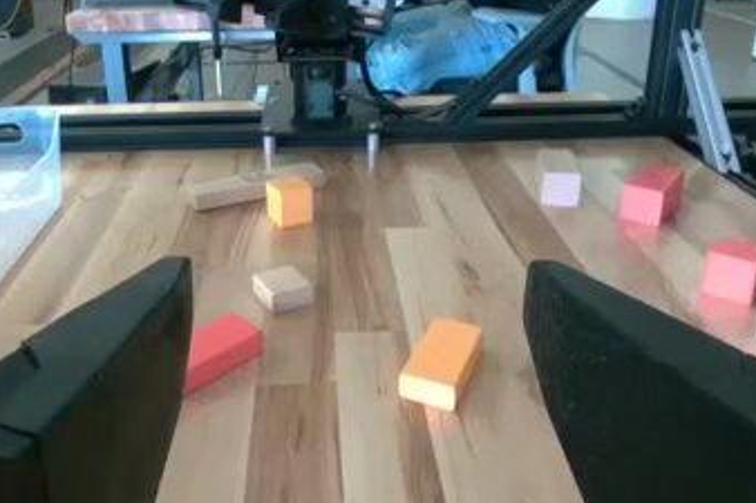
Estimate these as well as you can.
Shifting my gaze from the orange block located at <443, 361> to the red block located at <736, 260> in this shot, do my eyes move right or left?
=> right
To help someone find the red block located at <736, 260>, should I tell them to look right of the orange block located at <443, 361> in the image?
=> yes
